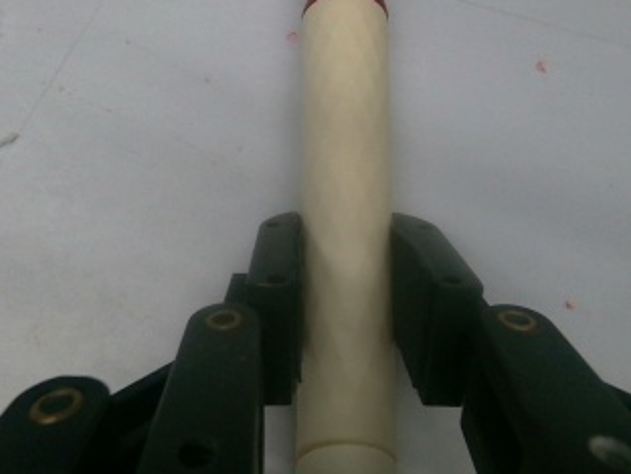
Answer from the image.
The spot at (162, 304) and the cream handle at (344, 187) sit about five centimetres from each other.
The cream handle at (344, 187) appears at a camera distance of nine centimetres.
The depth of the spot at (162, 304) is eleven centimetres.
The range from the camera to the spot at (87, 136) is twelve centimetres.
